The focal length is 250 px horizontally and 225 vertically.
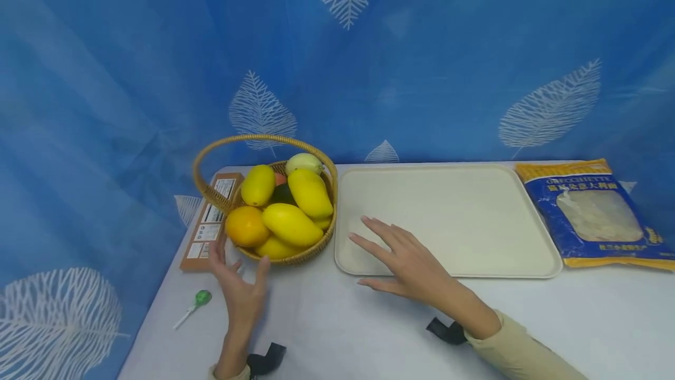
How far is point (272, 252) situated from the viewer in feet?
1.540

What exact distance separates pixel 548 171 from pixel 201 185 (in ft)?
2.385

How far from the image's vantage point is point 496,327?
317 mm

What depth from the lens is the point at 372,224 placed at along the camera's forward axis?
402mm

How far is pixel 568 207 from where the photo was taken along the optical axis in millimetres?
494

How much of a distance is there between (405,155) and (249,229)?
1.489 feet

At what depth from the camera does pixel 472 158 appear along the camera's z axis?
671 mm

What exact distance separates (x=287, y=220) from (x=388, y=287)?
0.208m

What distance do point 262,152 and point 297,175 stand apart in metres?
0.256

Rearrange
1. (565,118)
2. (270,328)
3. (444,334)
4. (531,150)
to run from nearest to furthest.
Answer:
(444,334) → (270,328) → (565,118) → (531,150)

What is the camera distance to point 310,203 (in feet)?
1.530

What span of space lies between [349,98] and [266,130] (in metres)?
0.208

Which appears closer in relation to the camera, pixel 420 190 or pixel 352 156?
pixel 420 190

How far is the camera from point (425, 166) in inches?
25.58

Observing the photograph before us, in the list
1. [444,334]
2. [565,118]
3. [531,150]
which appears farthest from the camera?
[531,150]

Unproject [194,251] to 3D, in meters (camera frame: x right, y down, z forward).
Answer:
(-0.296, 0.144, 0.521)

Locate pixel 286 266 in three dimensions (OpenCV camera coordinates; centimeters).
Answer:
(-10.1, 17.5, 50.8)

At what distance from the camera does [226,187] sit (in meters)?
0.620

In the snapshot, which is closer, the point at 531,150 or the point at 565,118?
the point at 565,118

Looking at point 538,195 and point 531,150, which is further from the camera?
point 531,150

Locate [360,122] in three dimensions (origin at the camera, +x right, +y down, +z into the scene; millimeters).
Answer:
(59, -179, 587)

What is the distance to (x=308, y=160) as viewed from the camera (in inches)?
20.66

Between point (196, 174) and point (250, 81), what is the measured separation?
0.243 m
